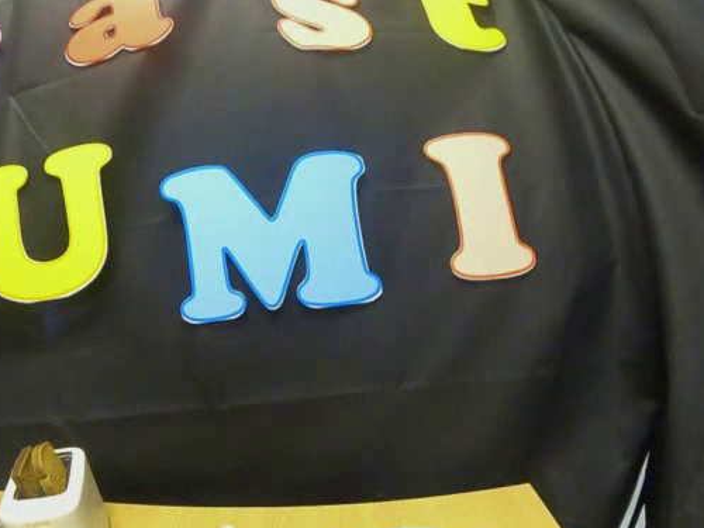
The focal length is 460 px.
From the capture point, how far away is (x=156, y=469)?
0.717 m

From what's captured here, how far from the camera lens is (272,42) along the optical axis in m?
0.801

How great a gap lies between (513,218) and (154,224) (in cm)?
66.6

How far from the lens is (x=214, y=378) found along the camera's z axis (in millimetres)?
747

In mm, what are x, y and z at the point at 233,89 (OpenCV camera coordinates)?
(-191, -381, 780)

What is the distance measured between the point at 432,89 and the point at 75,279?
80.2 centimetres

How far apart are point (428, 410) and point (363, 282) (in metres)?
0.291

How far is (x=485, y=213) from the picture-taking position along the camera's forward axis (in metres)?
0.836

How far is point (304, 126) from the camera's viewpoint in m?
0.798

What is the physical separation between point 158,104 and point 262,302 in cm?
46.5

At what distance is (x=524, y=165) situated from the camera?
85.8 cm

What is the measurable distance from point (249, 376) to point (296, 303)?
169 millimetres

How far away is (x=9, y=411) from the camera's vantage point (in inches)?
25.68

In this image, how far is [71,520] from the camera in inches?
15.89

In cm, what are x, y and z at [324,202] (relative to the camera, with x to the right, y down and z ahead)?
(-4.3, -12.3, 79.4)

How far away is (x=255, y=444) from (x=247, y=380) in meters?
0.140

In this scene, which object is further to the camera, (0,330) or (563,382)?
(563,382)

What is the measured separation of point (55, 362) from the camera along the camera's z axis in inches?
27.03

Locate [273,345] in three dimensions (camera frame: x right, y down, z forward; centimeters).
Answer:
(-13.5, 16.1, 76.7)

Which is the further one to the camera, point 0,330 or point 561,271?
point 561,271
